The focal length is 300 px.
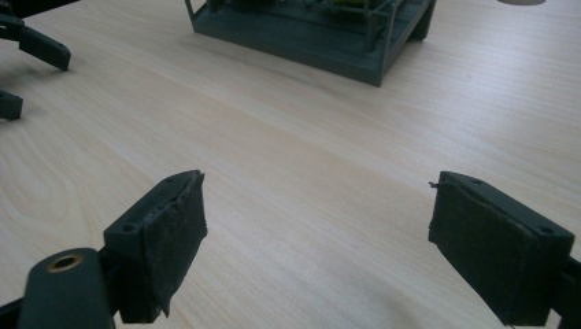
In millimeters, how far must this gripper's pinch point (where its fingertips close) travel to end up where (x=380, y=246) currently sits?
54

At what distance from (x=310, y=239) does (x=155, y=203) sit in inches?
3.43

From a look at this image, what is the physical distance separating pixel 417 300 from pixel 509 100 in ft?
0.545

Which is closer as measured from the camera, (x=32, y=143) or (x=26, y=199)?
(x=26, y=199)

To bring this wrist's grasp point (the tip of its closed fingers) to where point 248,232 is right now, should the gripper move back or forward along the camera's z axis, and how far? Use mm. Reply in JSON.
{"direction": "forward", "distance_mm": 38}

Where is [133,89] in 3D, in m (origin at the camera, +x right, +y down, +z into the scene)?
(-0.137, -0.066, 0.261)

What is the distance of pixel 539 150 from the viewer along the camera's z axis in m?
0.173

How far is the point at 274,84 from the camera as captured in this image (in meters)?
0.246

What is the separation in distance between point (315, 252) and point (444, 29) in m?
0.271

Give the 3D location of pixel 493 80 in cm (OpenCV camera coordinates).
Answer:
(15.6, -6.4, 22.6)

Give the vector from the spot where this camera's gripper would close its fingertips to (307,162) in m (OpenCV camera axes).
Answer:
(0.002, -0.008, 0.069)

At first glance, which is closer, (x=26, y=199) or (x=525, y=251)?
(x=525, y=251)

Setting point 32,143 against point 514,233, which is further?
point 32,143

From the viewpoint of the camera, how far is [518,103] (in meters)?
0.204

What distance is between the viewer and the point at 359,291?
0.127m

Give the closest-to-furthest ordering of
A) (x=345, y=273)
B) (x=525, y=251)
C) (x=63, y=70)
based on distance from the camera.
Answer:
(x=525, y=251) → (x=345, y=273) → (x=63, y=70)

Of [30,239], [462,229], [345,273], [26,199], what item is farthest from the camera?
[26,199]

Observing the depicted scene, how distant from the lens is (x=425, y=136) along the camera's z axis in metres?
0.188

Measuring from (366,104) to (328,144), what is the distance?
0.168 ft

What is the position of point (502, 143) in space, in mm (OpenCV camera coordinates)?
(129, -13, 179)

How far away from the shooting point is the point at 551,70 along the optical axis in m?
0.229

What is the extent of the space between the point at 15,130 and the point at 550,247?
321 mm

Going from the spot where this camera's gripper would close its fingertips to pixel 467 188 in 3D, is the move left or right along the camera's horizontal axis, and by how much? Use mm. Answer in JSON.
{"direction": "right", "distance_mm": 40}

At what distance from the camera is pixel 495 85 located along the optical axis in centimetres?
22.1

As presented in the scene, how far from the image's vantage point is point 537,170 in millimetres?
163

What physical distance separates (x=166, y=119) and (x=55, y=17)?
1.160ft

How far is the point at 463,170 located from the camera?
167 mm
